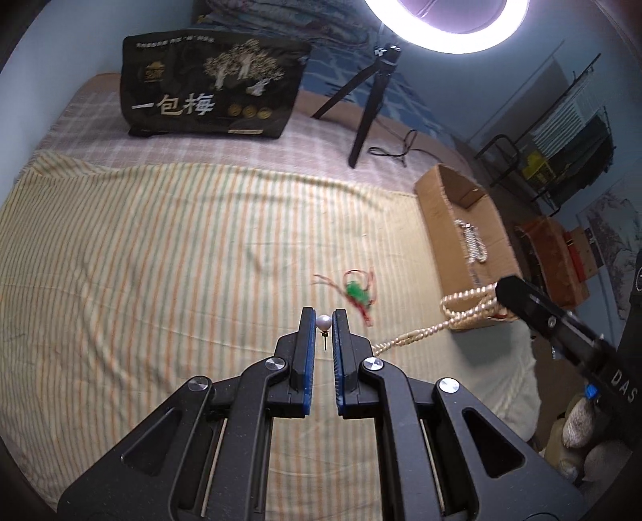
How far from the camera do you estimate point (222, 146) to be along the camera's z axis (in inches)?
11.14

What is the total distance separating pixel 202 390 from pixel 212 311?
0.145 m

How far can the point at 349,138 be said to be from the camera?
1.323ft

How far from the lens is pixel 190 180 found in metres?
0.240

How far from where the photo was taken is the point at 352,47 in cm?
78.3

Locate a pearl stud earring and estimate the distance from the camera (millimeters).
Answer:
(323, 322), 120 millimeters

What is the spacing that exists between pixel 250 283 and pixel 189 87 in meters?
0.245

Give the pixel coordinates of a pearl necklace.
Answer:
(462,309)

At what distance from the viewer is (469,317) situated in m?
0.105

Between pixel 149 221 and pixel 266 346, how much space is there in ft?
0.550

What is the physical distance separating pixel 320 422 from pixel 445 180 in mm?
410

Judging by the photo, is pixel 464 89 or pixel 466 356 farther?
pixel 464 89

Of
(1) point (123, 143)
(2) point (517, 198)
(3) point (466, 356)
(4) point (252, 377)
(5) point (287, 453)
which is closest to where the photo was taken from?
(4) point (252, 377)

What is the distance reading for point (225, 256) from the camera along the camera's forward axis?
0.222 meters

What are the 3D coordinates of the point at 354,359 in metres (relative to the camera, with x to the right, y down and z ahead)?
(0.012, 0.039, 0.083)

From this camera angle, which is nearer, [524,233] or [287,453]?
[287,453]

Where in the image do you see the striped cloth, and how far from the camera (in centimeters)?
(161,261), 19.3 centimeters

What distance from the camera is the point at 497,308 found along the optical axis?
0.108 m

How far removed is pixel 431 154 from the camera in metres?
0.507

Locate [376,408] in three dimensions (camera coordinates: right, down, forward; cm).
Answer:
(1.7, 5.0, 6.6)
